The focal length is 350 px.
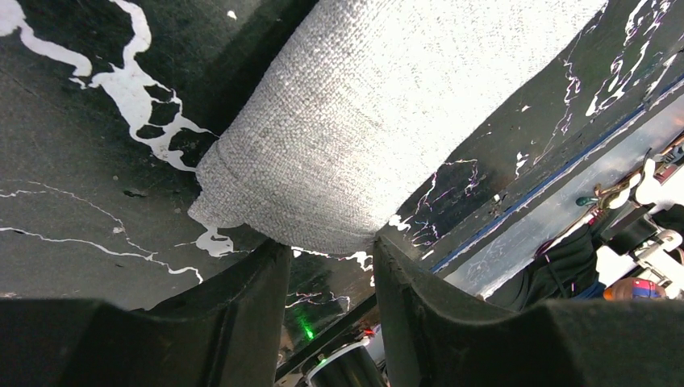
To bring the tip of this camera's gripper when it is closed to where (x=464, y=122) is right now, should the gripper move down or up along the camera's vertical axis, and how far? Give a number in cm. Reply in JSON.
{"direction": "up", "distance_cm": 4.5}

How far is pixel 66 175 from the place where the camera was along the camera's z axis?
8.8cm

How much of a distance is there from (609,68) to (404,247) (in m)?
0.174

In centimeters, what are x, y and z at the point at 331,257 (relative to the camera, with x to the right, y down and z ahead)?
(-0.3, 3.6, 20.6)

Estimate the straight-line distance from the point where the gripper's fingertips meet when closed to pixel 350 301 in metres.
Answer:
0.150

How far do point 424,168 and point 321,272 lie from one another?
0.108 m

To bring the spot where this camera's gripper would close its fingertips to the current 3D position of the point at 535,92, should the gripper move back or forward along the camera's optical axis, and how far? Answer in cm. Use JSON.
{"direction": "forward", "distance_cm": 4.0}

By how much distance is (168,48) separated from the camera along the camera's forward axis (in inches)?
3.14

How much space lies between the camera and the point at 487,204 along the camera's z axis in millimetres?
288

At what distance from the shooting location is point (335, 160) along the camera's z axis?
0.099 m

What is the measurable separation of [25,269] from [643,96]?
0.422 m

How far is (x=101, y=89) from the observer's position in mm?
78

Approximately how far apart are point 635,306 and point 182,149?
103 millimetres

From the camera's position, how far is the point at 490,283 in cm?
66.3

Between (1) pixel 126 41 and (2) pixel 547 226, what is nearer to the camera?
(1) pixel 126 41

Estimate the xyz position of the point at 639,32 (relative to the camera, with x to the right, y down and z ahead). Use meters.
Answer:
(0.177, -0.096, 0.201)

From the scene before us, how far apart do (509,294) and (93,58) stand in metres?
0.952

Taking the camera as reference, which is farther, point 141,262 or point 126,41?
point 141,262

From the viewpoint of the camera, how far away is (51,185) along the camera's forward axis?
0.088 meters

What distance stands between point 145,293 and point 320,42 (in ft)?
0.395

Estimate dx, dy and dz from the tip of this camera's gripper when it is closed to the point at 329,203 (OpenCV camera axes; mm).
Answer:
(0, -16, -39)

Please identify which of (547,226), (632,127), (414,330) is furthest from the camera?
(547,226)

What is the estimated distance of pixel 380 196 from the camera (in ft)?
0.404

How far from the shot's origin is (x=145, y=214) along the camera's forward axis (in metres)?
0.111

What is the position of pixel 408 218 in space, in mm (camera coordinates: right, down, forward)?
(46, 13, 221)

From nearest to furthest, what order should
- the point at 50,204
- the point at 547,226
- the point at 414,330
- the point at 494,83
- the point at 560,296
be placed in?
the point at 414,330 < the point at 50,204 < the point at 494,83 < the point at 547,226 < the point at 560,296
